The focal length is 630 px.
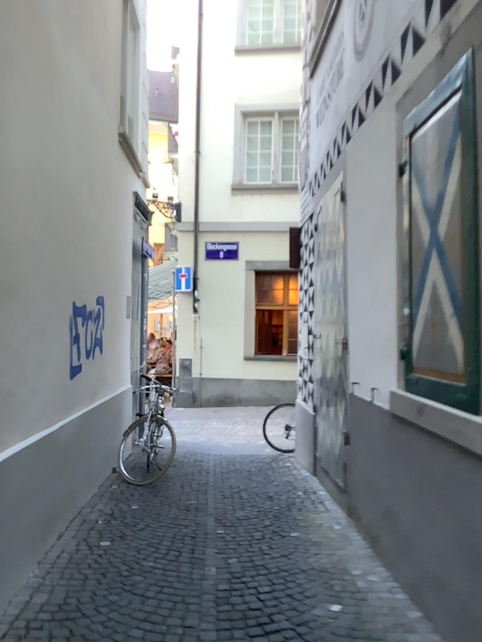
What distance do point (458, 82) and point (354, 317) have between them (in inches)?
87.6

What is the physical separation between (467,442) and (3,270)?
7.51 feet

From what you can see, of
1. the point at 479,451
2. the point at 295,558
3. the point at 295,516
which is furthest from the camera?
the point at 295,516

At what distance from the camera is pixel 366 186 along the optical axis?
4273 millimetres

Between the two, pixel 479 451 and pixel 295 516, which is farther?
pixel 295 516

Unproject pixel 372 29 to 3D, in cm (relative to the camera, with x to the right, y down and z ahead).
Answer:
(85, -188, 409)

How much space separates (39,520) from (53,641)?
3.53 ft

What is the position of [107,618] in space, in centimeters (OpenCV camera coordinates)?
(-64, 143, 302)

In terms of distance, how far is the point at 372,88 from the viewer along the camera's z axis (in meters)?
4.07

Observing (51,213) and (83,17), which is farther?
(83,17)

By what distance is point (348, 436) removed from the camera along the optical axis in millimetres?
4867

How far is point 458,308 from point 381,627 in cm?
155

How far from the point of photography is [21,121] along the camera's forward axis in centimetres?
335

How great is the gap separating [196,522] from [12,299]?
2286 mm

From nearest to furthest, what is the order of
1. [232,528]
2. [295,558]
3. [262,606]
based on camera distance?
[262,606] < [295,558] < [232,528]

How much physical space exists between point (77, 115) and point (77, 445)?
8.19 ft

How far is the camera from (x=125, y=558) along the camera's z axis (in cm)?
385

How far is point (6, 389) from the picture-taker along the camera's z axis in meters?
3.16

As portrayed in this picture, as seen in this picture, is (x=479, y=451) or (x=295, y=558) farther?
(x=295, y=558)

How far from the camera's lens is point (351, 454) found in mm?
4772

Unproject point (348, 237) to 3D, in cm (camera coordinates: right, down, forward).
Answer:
(82, -64, 482)

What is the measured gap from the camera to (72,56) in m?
4.53

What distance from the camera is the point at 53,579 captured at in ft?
11.3
